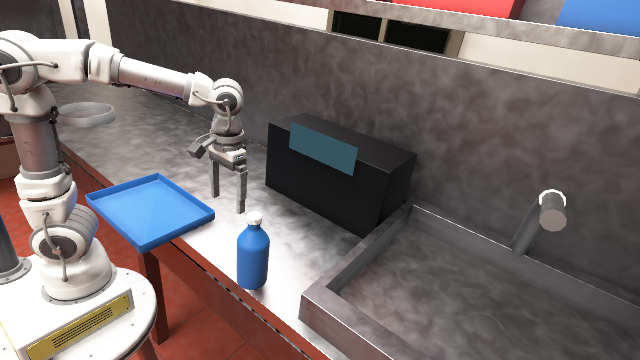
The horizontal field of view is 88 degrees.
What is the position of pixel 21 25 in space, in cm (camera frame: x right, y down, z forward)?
(-208.3, -107.8, 230.1)

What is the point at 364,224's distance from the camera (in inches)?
44.30

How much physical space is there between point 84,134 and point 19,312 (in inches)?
44.36

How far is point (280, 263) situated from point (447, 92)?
2.520 ft

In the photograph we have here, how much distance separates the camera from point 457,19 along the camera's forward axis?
102.7 centimetres

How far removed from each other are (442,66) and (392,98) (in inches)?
8.00

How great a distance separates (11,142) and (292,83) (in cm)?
245.4

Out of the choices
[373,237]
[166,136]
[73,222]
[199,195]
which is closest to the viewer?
[73,222]

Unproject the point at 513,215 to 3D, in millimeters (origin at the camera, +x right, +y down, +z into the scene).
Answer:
(634, 116, 1081)

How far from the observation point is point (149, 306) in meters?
0.87

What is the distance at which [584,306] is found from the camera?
0.98 meters

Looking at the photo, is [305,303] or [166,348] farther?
[166,348]

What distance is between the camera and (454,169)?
1.15 m

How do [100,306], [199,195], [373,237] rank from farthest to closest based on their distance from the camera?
[199,195], [373,237], [100,306]

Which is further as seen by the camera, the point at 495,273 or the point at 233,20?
the point at 233,20

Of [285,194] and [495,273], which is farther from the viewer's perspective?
[285,194]

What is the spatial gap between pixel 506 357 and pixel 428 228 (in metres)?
0.48

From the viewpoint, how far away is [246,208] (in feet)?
4.02

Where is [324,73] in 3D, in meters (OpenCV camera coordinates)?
(0.018, -0.436, 1.351)

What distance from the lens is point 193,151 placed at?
62.4 cm

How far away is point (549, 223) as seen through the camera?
0.64 metres

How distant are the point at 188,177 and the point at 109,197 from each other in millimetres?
289

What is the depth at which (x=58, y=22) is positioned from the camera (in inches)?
96.29
